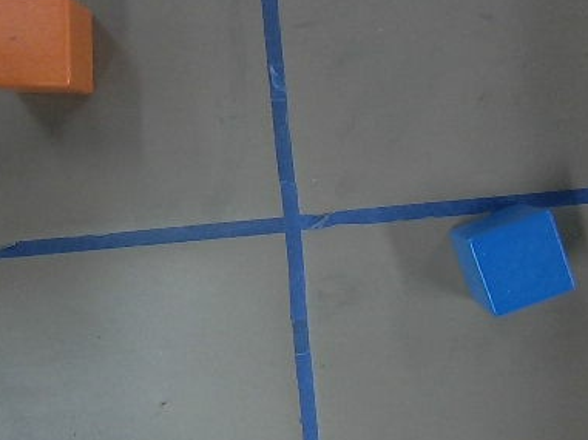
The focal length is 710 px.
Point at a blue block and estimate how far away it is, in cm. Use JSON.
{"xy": [510, 252], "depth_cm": 40.2}
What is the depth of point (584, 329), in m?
0.459
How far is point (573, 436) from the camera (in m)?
0.469
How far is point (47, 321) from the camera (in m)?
0.456
